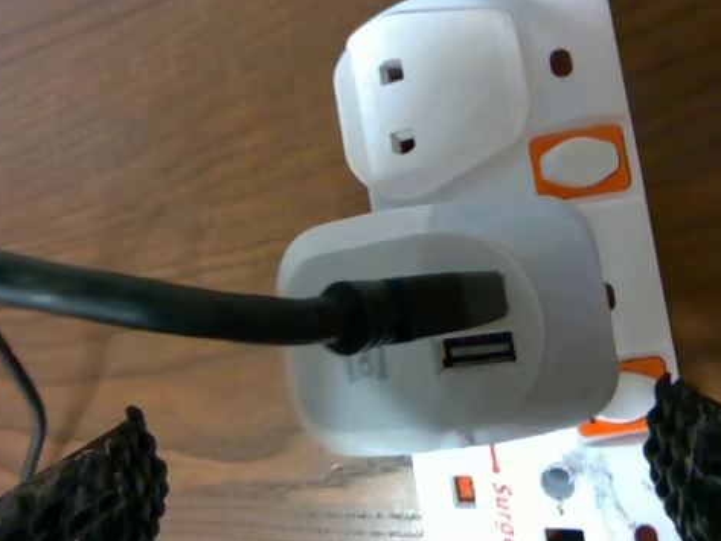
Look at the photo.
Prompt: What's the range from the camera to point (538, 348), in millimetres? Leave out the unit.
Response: 81

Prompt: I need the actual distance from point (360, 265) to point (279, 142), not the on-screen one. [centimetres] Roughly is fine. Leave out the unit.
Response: 9

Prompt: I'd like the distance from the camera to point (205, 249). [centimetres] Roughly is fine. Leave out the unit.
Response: 19

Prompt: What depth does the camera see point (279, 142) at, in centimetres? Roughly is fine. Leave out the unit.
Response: 17

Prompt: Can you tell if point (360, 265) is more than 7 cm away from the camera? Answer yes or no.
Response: yes

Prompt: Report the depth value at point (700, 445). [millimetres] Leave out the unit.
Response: 78

